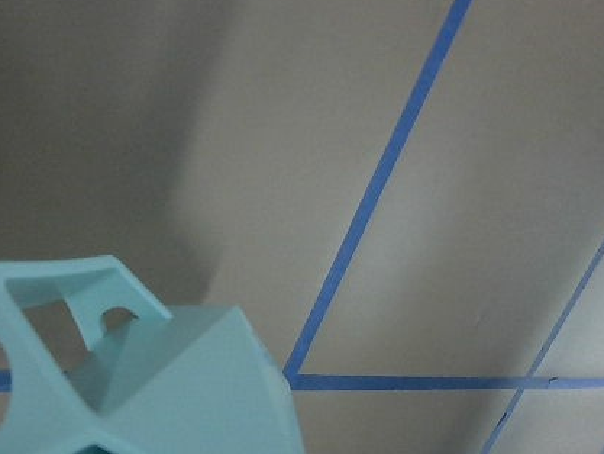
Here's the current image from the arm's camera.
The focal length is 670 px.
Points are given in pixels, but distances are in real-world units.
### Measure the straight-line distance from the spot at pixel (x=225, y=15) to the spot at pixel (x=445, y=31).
The Euclidean distance from the spot at pixel (x=225, y=15) to the spot at pixel (x=445, y=31) measures 4.2 inches.

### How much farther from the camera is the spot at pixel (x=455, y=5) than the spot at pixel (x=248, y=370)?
Compared with the spot at pixel (x=248, y=370), the spot at pixel (x=455, y=5) is farther from the lens by 4.9 inches.

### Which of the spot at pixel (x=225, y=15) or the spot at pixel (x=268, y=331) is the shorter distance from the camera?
Weighing the spot at pixel (x=225, y=15) against the spot at pixel (x=268, y=331) for camera distance, the nearer is the spot at pixel (x=225, y=15).

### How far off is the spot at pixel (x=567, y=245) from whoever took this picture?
The camera is separated from the spot at pixel (x=567, y=245) by 17.1 inches.

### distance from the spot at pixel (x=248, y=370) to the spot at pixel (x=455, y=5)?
The spot at pixel (x=248, y=370) and the spot at pixel (x=455, y=5) sit about 7.5 inches from each other.

